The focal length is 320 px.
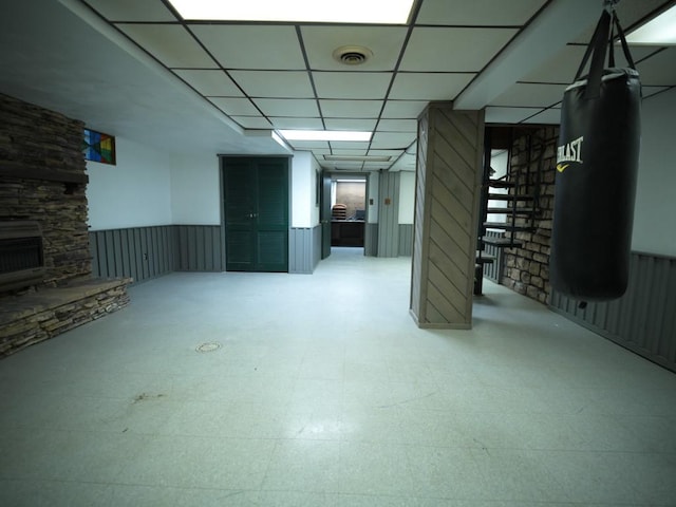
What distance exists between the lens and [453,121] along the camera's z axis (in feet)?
10.9

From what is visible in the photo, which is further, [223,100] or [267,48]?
[223,100]

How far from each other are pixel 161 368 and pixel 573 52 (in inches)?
151

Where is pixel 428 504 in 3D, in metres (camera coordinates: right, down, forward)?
(0.40, 1.11, 1.42)

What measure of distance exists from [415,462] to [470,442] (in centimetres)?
38

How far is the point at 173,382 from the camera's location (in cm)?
236

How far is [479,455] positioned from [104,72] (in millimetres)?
3789

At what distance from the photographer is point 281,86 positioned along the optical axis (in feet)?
9.74

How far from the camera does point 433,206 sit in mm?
3441

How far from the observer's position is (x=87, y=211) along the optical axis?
13.7ft

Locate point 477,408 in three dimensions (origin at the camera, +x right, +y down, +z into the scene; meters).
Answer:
(0.93, 1.02, 2.11)

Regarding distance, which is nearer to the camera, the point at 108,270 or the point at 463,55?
the point at 463,55

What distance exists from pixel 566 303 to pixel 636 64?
270 cm

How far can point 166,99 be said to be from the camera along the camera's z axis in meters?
3.21

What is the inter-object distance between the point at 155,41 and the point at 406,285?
464 cm

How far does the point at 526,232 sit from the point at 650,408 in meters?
3.33

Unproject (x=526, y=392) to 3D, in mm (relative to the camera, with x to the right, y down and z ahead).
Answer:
(1365, 1005, 2311)

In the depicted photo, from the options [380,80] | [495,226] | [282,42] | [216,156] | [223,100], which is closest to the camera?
[282,42]

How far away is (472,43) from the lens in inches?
85.3

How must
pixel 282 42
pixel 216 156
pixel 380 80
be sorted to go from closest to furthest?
1. pixel 282 42
2. pixel 380 80
3. pixel 216 156

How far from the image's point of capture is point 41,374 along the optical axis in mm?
2418

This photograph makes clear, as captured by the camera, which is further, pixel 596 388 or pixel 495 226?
pixel 495 226

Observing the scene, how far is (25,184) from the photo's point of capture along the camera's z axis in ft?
11.1
